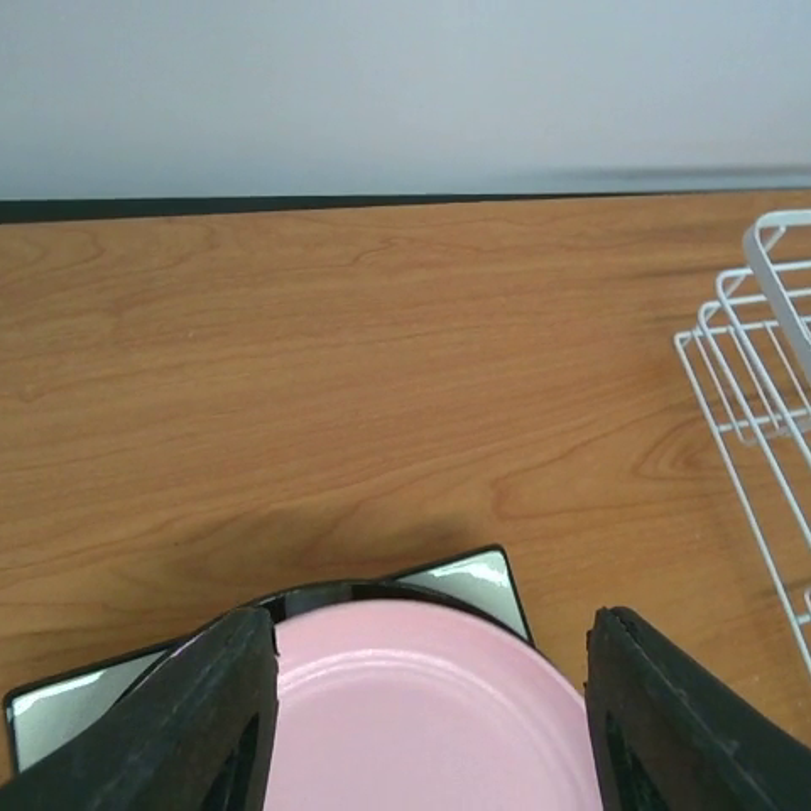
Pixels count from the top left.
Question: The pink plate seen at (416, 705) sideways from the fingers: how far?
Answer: Probably 4 mm left.

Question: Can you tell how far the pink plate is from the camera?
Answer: The depth is 262 mm.

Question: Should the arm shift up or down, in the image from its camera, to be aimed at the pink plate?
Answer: That's a move down.

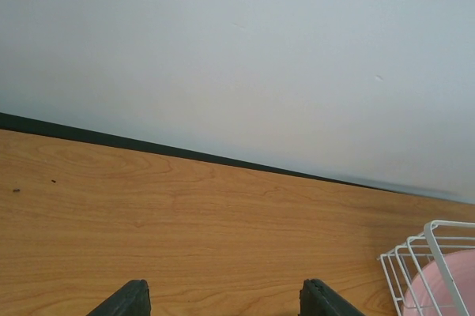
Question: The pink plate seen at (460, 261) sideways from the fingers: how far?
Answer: Probably 297 mm right.

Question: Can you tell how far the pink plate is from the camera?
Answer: The depth is 382 mm.

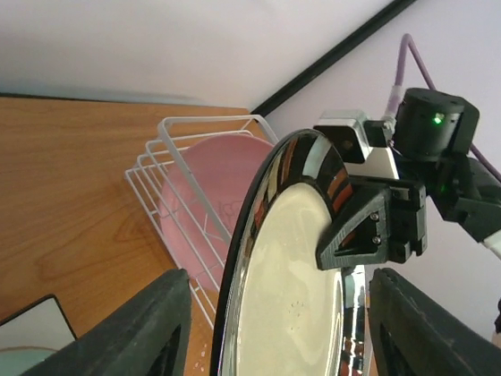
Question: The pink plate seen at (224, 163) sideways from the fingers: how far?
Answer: Probably 66 mm left.

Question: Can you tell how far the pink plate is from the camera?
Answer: The depth is 430 mm.

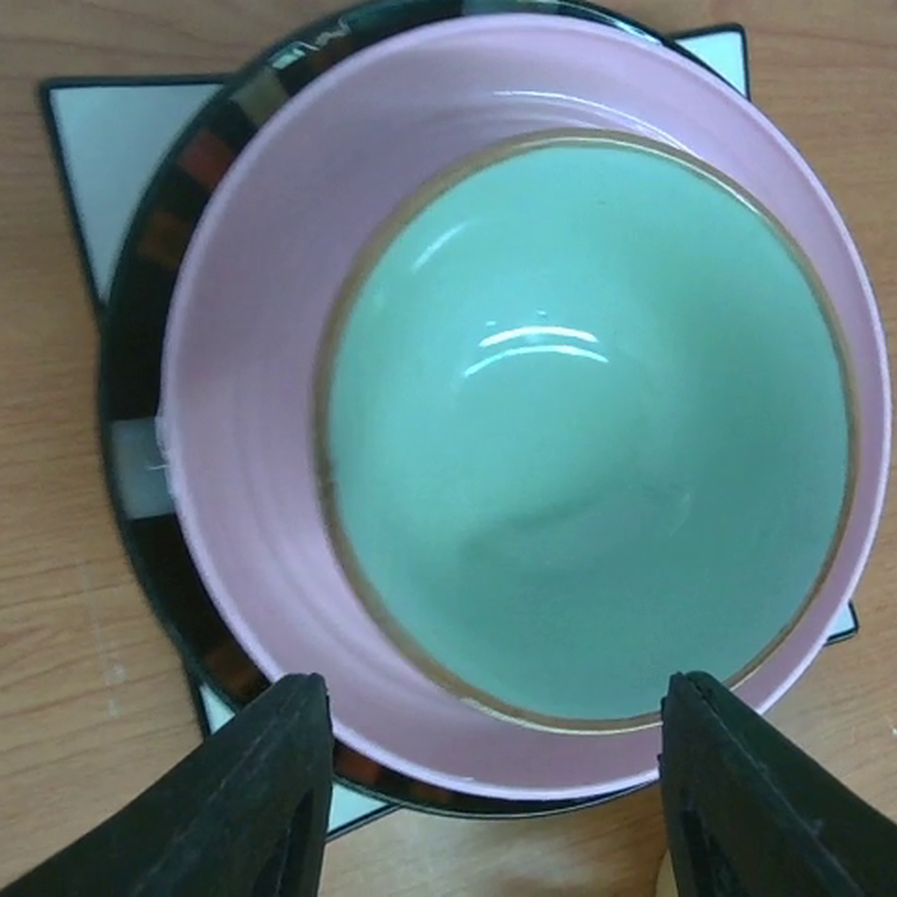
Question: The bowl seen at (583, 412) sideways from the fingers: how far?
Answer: Probably 23 mm right.

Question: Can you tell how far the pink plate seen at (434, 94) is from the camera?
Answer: The depth is 184 mm.

